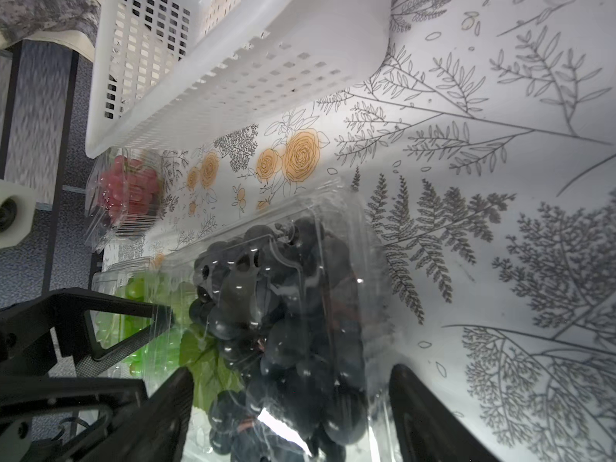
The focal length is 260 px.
### I need to know: is the surface at x=407, y=118 nearer the camera than the surface at x=525, y=142 is?
No.

### I need to know: is the surface at x=269, y=101 nearer the camera than the surface at x=402, y=213 is?
No.

### I need to know: is the surface at x=160, y=95 nearer the camera than the surface at x=200, y=100 is?
Yes.

### Can you measure the surface at x=525, y=142 to the surface at x=94, y=307? Give it in metres. No need to be exact. Tell me briefly.
approx 0.27 metres

### Can you tell how far the surface at x=94, y=307 is from the camera? Give it in metres. No need to be exact. Tell me briefly.
0.17 metres.

### How far are the surface at x=200, y=100 and the surface at x=160, y=95 from each other? Give it in metres. No need to be exact. Answer in a sentence.
The distance is about 0.03 metres.

### how far is the surface at x=407, y=118 from the surface at x=402, y=213 in real life
Give it in metres. No need to be exact. Tell me briefly.
Somewhere around 0.05 metres.

